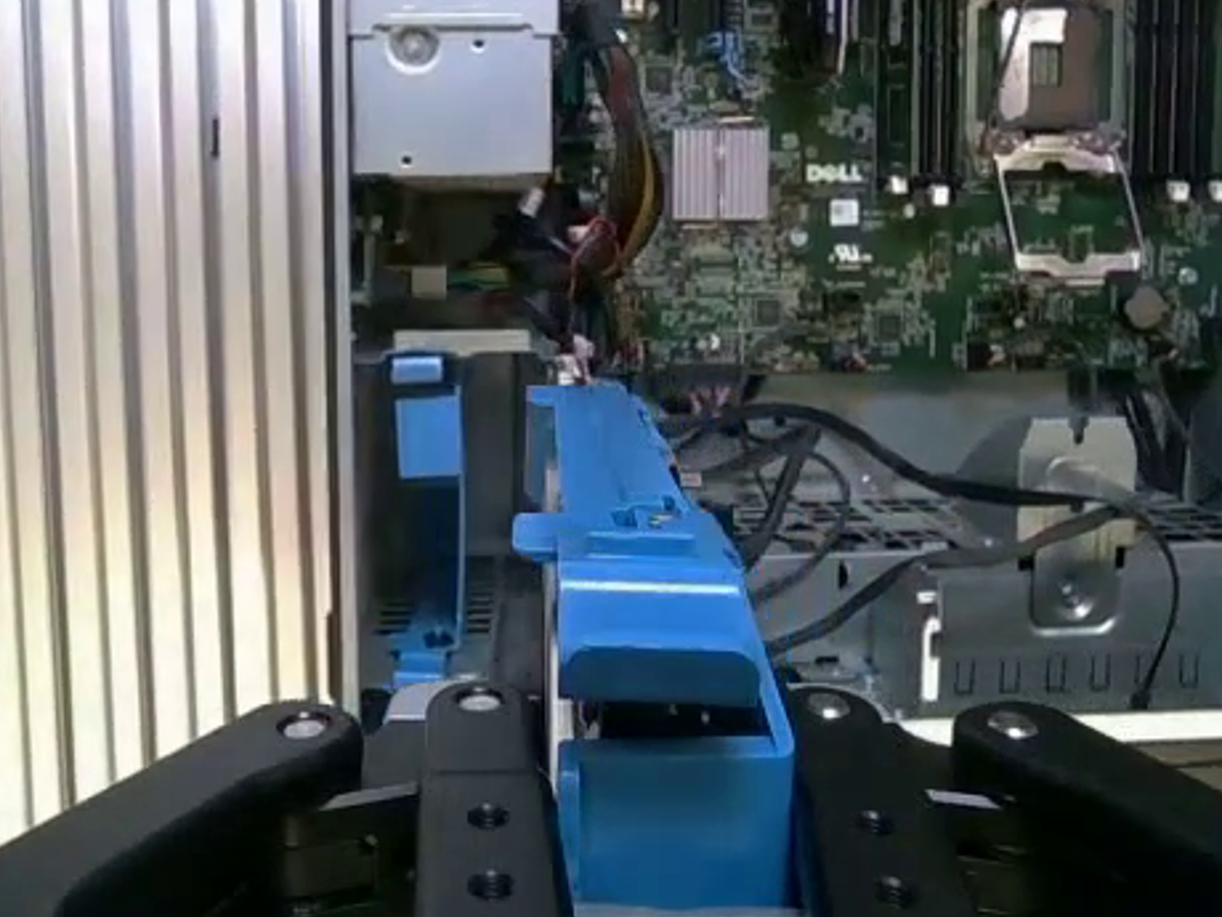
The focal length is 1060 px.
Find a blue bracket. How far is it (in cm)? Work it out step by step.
Location: (676, 825)
Edge pixels: (558, 664), (757, 632)
Size in pixels = sqrt((757 - 558)^2 + (664 - 632)^2) = 202 px
True size ≈ 2.0 cm
Distance from the camera = focal length * true size / size in pixels = 1060 * 2.0 / 202 = 10.5 cm
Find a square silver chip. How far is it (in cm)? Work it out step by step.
Location: (723, 166)
Edge pixels: (719, 126), (719, 221)
Size in pixels = 221 - 126 = 95 px
True size ≈ 4.4 cm
Distance from the camera = focal length * true size / size in pixels = 1060 * 4.4 / 95 = 49.1 cm
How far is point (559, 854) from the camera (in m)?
0.086
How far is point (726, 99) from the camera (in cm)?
48.7
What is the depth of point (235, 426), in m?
0.509
